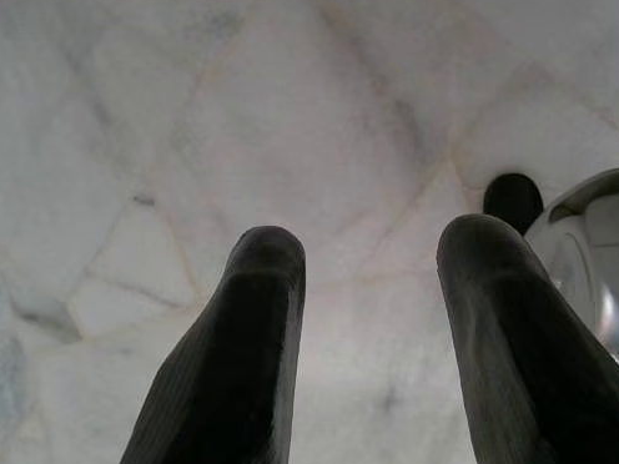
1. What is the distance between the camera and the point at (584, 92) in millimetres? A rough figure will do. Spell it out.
Five hundred sixty-one millimetres.
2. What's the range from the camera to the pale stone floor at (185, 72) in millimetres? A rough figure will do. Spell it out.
Six hundred sixty millimetres.
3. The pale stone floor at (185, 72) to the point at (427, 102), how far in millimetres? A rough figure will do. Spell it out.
Three hundred eleven millimetres.
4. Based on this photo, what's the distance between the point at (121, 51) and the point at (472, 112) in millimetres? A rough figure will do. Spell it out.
Four hundred fifty-seven millimetres.
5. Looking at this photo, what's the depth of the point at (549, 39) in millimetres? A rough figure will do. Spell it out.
Five hundred sixty-one millimetres.
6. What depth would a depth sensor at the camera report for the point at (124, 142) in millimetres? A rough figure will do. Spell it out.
Six hundred ninety-six millimetres.
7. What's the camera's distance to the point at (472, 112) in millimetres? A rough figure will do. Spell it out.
Five hundred eighty-nine millimetres.
